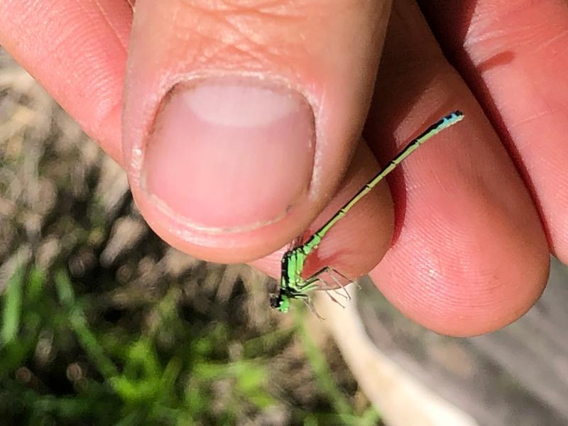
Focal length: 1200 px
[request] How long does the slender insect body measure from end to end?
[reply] I make the slender insect body about 0.9 inches.
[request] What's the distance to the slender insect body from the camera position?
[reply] It's about 4.2 inches away.
